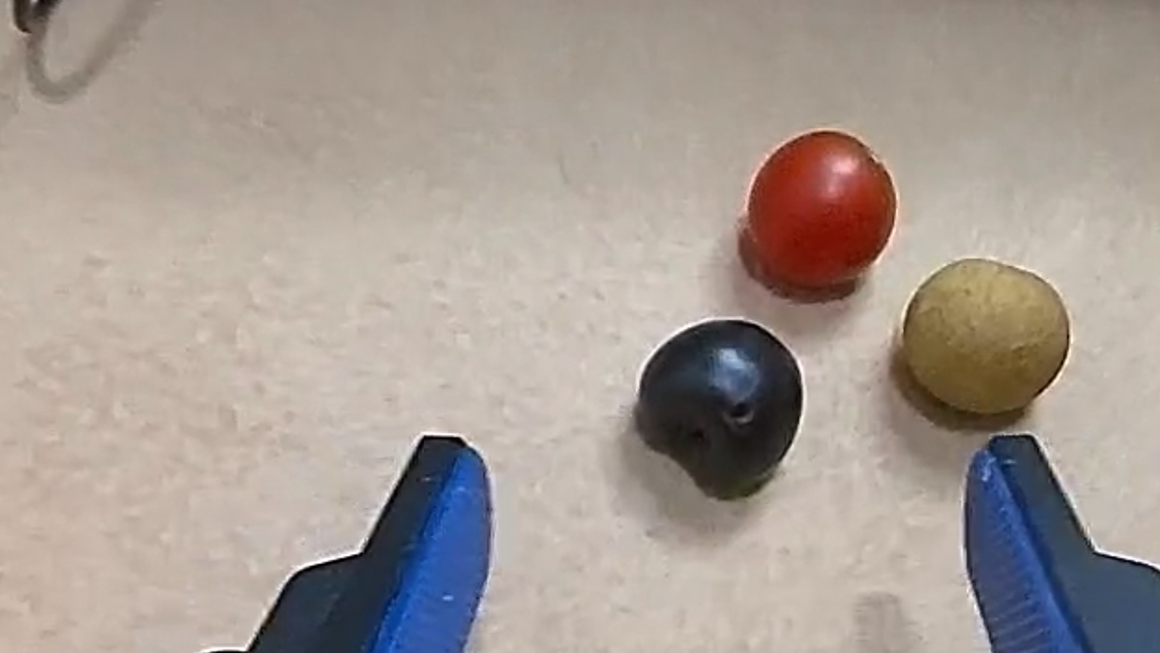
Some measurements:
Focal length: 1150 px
> Does the red tomato at 818,218 have a width smaller than 2 in? Write 1 for yes and 0 for no.
1
> Considering only the vertical axis of the image, is the small dark round fruit at 725,387 down or up from the red tomato at 818,218?
down
> To get the red tomato at 818,218 onto the tan round fruit at 984,345, is the required image direction down or up?
down
> If the robot picked up the small dark round fruit at 725,387, which horizontal direction would it need to carry it to reach the tan round fruit at 984,345?
right
> Is the small dark round fruit at 725,387 too wide for the robot's fingers, which open to 0.5 in? Write 1 for yes and 0 for no.
1
> Should the red tomato at 818,218 be slid right or left to be centred horizontally, assuming the camera doesn't move?
left
